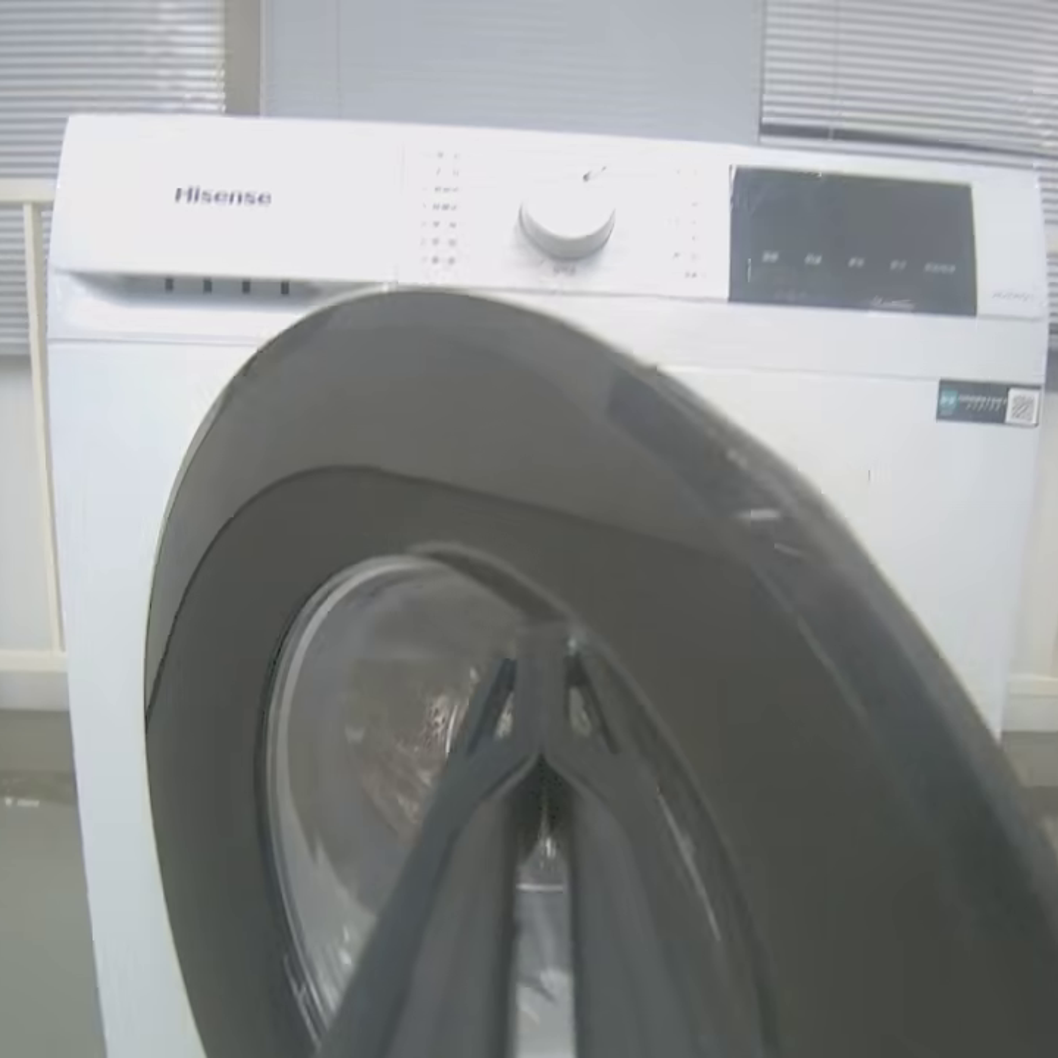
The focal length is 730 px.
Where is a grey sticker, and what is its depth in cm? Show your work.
Position in the image: (970, 401)
Opposite edges: (938, 399), (1039, 407)
Span in pixels = √((1039 − 938)² + (407 − 399)²) = 101 px
Real span ≈ 6.0 cm
Depth = focal length × real span / span in pixels = 730 × 6.0 / 101 = 43.4 cm
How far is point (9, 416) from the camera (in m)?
1.159
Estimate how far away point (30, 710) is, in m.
1.354
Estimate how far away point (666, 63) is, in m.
1.087
